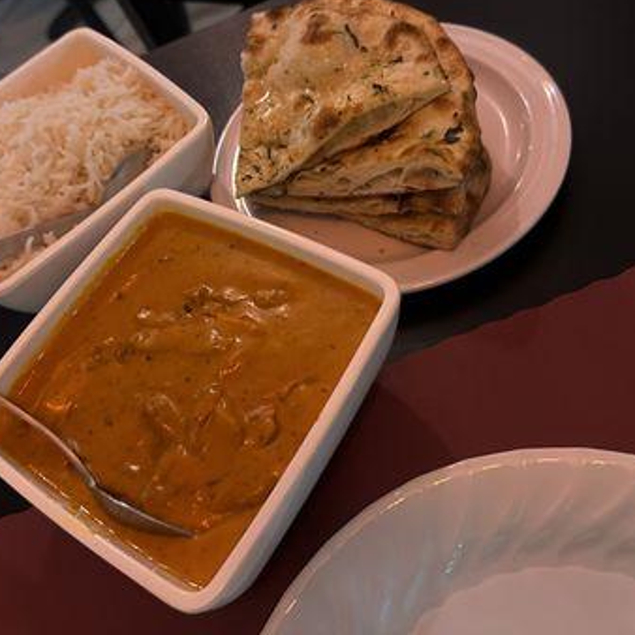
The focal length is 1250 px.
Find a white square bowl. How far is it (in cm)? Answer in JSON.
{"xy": [301, 457], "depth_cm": 45.4}
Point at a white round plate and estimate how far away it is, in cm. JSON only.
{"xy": [513, 179], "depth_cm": 58.2}
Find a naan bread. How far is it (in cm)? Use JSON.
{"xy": [406, 209], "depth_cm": 57.4}
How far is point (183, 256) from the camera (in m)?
0.528
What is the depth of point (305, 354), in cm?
48.7
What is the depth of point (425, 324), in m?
0.559
